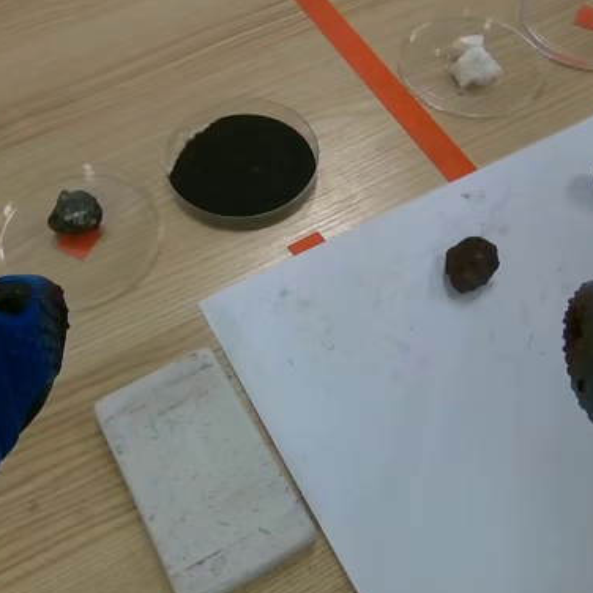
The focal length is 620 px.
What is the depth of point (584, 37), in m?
0.40
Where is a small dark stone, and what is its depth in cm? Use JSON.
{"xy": [470, 261], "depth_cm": 30.9}
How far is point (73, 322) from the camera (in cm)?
32.0
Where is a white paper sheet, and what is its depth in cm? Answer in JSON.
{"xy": [477, 508], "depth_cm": 27.0}
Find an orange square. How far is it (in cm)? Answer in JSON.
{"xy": [590, 16], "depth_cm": 41.3}
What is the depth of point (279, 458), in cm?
28.3
